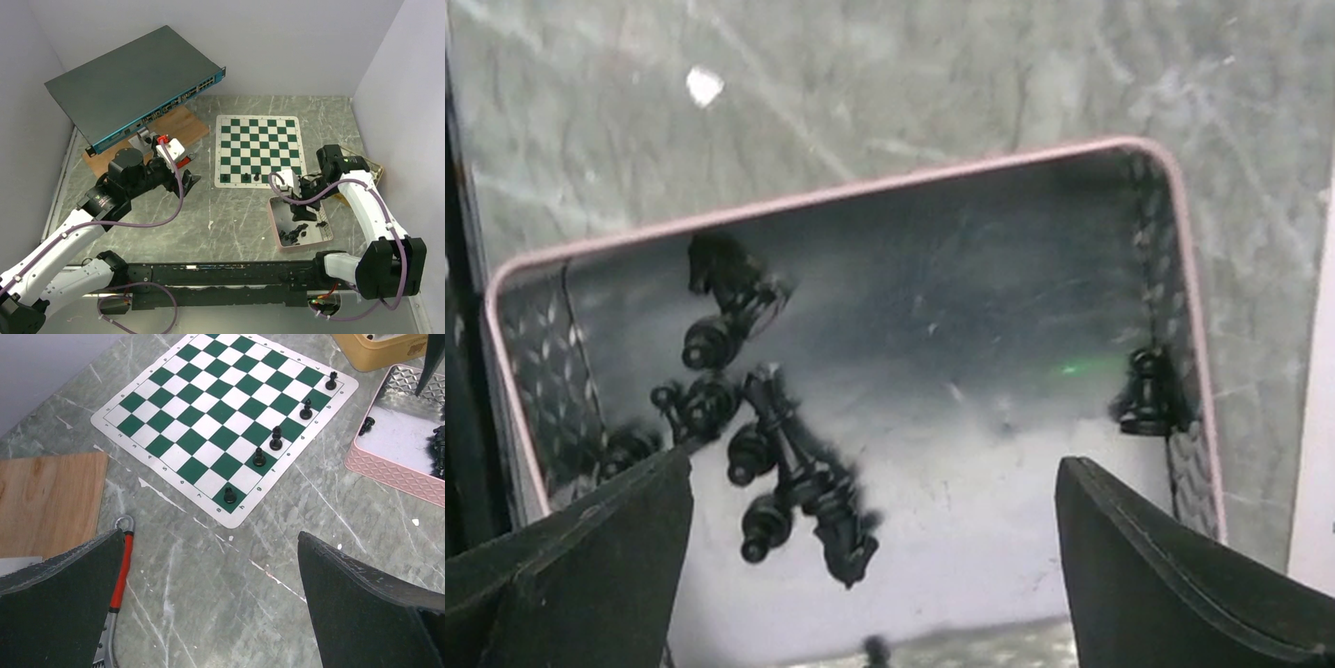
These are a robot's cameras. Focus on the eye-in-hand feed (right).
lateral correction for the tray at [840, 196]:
left 11 mm
